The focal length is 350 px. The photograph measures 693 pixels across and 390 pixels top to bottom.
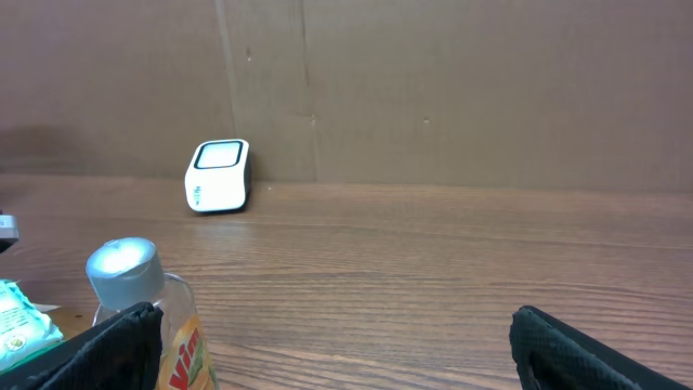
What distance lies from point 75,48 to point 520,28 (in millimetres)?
761

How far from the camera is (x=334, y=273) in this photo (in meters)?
0.41

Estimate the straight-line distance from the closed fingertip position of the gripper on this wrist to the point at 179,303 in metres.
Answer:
0.14

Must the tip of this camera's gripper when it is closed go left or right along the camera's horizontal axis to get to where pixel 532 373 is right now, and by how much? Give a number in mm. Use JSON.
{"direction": "right", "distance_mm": 47}

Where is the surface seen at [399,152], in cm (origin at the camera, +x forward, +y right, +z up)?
(60.8, 9.6, 7.1)

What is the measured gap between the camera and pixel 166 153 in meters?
0.69

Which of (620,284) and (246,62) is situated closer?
(620,284)

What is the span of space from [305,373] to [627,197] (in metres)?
0.56

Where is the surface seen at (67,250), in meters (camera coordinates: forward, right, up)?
(0.476, -0.378, -0.078)

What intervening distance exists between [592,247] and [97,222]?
706 mm

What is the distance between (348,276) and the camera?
1.320ft

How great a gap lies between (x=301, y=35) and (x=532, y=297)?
0.49m

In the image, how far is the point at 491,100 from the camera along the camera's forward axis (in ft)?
1.80

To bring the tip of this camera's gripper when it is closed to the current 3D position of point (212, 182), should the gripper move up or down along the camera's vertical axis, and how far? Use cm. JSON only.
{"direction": "up", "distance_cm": 5.2}

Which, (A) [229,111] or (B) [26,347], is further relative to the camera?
(A) [229,111]

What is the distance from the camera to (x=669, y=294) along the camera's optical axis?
1.166 ft

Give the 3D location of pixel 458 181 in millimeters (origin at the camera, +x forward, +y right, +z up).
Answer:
(611, 200, 21)

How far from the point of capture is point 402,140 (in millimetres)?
599

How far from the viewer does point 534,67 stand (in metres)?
0.52

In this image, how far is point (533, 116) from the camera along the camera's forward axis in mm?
547

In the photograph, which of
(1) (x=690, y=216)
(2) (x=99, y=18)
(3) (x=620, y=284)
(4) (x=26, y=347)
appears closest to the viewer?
(4) (x=26, y=347)

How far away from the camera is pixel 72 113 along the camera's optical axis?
695 millimetres

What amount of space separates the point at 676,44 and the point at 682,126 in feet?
0.39

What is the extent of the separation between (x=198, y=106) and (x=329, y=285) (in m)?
0.44

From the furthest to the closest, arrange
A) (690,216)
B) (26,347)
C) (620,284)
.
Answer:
(690,216) → (620,284) → (26,347)

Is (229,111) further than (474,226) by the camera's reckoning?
Yes

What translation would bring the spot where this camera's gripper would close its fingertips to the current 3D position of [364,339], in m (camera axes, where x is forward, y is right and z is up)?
(0.226, 0.019, -0.099)
